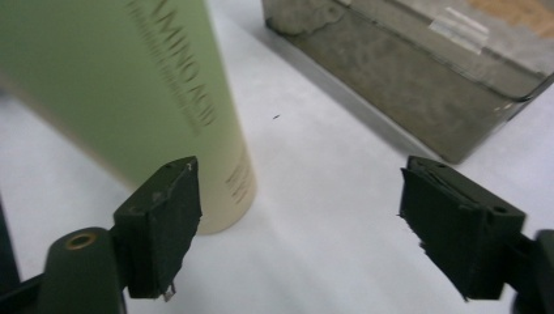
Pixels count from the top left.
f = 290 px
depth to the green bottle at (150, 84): 9.2 centimeters
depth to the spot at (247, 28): 33.5 centimeters
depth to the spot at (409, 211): 8.9 centimeters
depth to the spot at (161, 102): 9.9 centimeters
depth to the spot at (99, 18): 7.0 centimeters
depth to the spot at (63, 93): 8.2 centimeters
